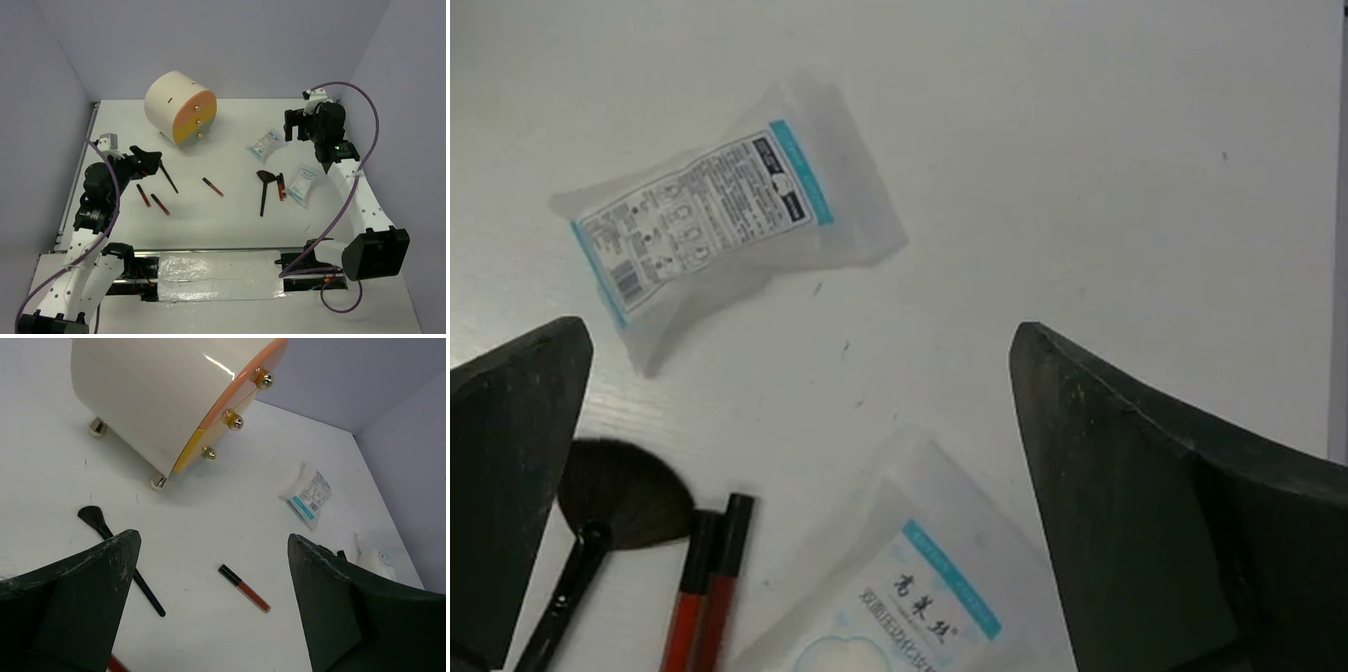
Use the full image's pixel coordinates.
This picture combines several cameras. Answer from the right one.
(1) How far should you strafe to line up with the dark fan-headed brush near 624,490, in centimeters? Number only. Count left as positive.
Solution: +9.3
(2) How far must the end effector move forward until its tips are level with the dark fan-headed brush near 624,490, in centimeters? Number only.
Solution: 5.8
